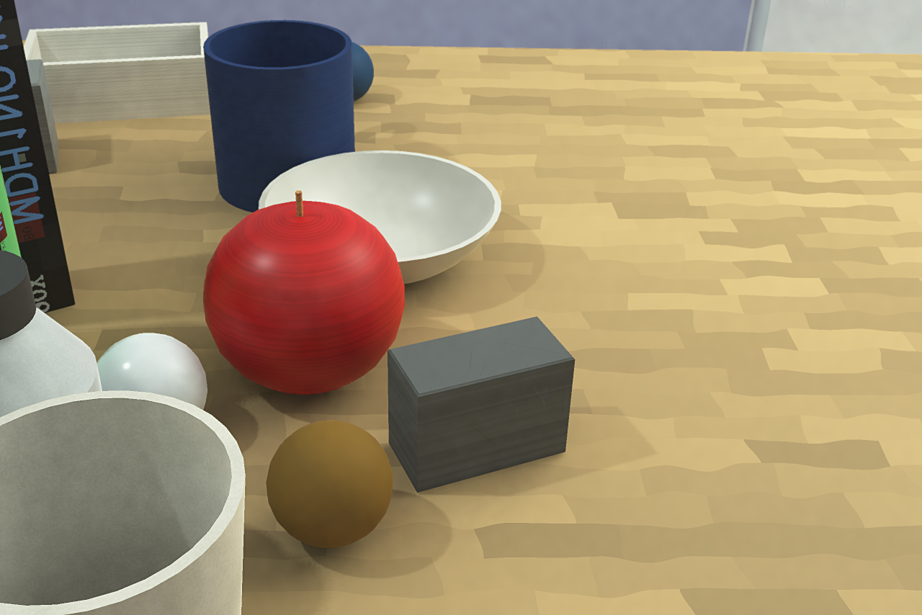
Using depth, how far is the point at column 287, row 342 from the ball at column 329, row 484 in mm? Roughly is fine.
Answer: 73 millimeters
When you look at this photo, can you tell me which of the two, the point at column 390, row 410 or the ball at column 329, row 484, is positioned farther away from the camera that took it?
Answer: the point at column 390, row 410
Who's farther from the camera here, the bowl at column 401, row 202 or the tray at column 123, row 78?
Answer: the tray
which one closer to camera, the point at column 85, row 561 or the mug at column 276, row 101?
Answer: the point at column 85, row 561
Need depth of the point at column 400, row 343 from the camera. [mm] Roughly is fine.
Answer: 472 millimeters
